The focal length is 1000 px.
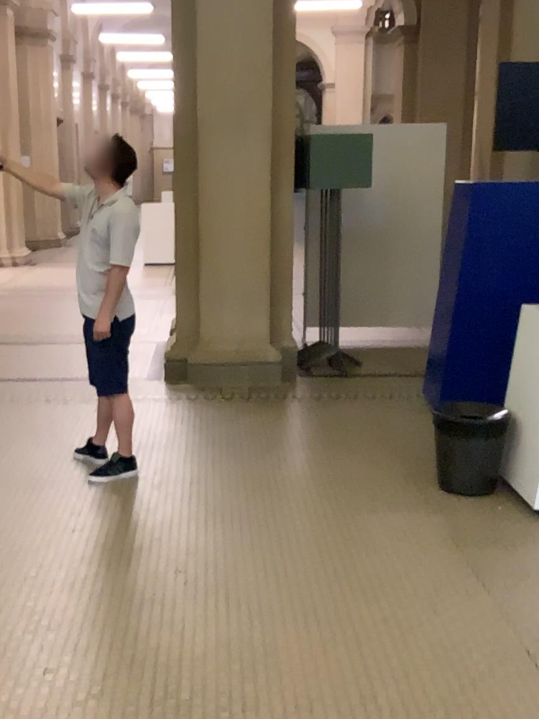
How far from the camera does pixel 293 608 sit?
3577mm

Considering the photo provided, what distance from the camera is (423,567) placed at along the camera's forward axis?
156 inches

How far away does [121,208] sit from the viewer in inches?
189

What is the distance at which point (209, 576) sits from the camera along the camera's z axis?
3.86 metres

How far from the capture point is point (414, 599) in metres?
3.66

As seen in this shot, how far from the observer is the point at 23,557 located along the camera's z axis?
4.01 meters

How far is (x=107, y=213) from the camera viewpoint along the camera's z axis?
480cm

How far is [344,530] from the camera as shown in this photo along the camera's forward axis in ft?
14.3

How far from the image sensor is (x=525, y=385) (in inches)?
192
